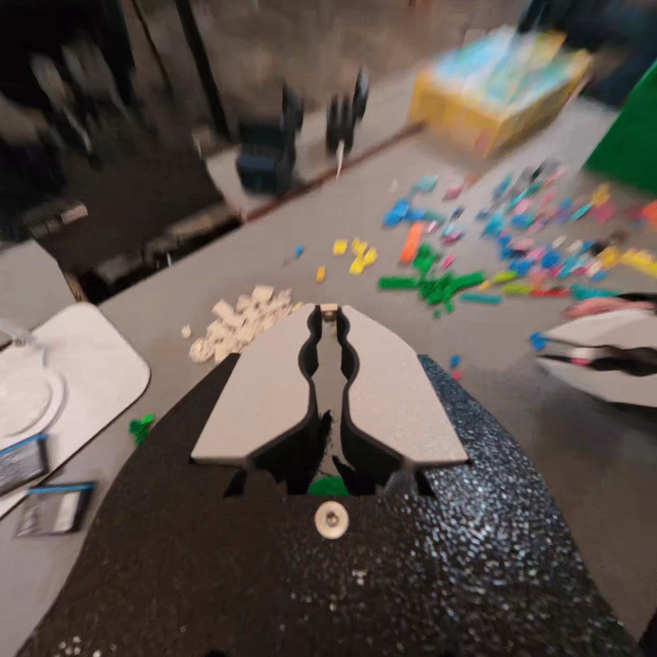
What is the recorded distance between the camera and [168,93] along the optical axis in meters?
2.032

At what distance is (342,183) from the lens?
0.463 metres

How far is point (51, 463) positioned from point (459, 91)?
2.497 feet

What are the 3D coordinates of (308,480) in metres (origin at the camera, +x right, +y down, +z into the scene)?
(-0.020, 0.146, 0.266)

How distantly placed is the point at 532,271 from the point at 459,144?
0.300 metres

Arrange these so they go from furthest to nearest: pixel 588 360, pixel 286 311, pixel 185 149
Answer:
pixel 185 149, pixel 286 311, pixel 588 360

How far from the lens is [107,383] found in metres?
0.308

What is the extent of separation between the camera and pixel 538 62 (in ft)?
1.693

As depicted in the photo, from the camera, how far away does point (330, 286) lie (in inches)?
14.52

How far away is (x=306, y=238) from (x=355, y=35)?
10.637 feet

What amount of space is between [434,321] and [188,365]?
0.984ft

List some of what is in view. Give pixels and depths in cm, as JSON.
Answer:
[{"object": "yellow box", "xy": [498, 92], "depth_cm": 47.2}, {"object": "shiny metal screw", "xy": [331, 519], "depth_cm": 5.2}, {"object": "small tan plastic brick", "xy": [328, 308], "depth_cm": 13.5}]

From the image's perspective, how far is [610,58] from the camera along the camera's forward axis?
641mm

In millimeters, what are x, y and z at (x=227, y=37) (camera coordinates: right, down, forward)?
(-910, -2619, 2481)

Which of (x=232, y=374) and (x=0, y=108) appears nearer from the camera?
(x=232, y=374)

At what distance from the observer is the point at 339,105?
484 millimetres

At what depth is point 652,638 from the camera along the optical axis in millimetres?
220

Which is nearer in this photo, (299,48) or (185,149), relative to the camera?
(185,149)
